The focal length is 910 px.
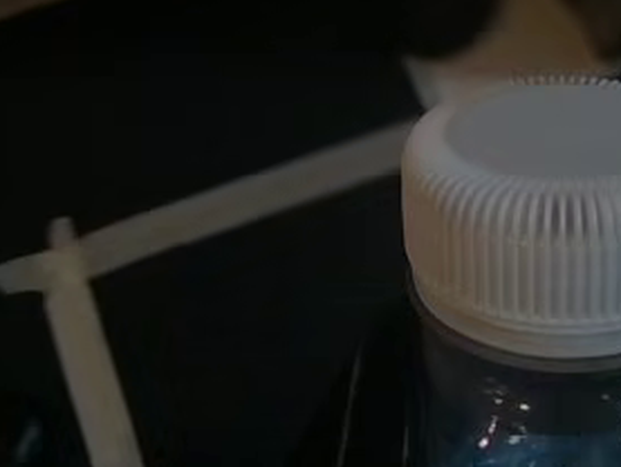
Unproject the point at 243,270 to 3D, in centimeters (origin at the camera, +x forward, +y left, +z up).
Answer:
(58.9, 4.0, -2.2)

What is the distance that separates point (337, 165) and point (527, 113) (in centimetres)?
51.3

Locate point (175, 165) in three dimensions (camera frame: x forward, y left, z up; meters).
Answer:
(0.604, 0.085, 0.046)

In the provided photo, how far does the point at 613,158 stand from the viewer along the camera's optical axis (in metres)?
0.071

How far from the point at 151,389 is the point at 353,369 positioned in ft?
1.701

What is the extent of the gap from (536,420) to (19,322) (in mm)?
558

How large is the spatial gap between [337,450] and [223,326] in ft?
1.686

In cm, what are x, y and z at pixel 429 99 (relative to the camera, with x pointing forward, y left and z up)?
(59.1, -7.8, 8.8)

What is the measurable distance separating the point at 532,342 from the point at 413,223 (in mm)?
14

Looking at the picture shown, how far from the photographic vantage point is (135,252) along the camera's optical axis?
599 millimetres

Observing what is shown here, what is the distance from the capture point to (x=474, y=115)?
82mm

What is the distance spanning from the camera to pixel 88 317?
59.6cm

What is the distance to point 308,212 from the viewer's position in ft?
1.934

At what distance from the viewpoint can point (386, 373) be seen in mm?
81

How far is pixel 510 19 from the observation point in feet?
1.934

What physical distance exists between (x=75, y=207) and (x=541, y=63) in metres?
0.315

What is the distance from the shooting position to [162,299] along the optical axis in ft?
1.944

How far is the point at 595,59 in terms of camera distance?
1.895ft
